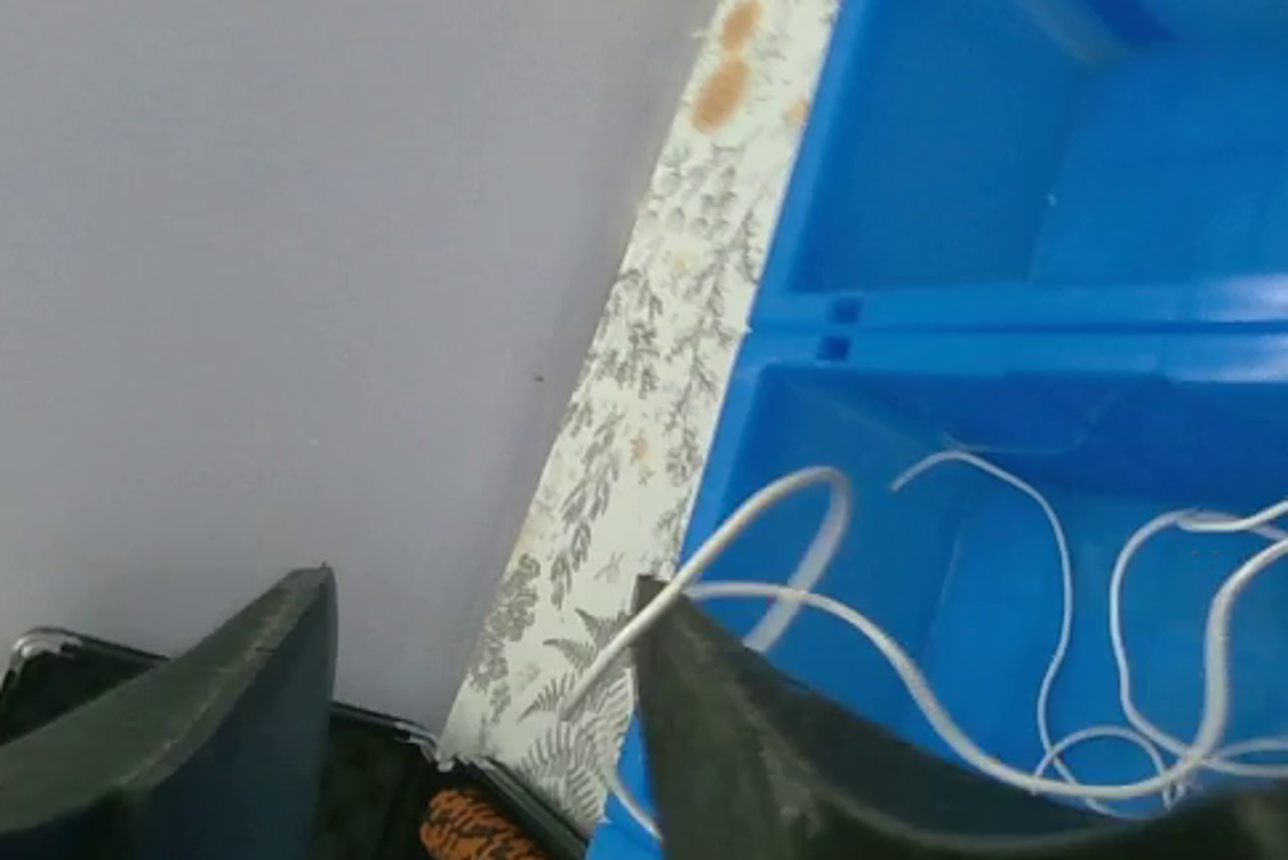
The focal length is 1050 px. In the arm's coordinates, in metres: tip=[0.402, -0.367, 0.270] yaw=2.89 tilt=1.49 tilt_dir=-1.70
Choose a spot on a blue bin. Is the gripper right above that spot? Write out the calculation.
Blue bin: pixel (1044, 147)
Where the gripper would land: (1231, 828)
Offset right in the picture ≈ 0.023 m, ignoring height (the point only appears left of the landing spot because of the viewpoint)
Offset up in the picture ≈ 0.221 m
Picture right, in the arm's axes = (cos(yaw), sin(yaw)) = (cos(2.89), sin(2.89)) = (-0.969, 0.249)
Picture up, in the arm's axes = (-sin(yaw), cos(yaw)) = (-0.249, -0.969)
Move = offset right × picture right + offset up × picture up = 0.023 × (-0.969, 0.249) + 0.221 × (-0.249, -0.969) = (-0.077, -0.208) m
Target = tip + move = (0.402, -0.367) + (-0.077, -0.208) = (0.325, -0.575) m
Distance to move = √((-0.077)² + (-0.208)²) = 0.222 m
Lined up (within 0.02 m)? 0.222 ≥ 0.02, so no
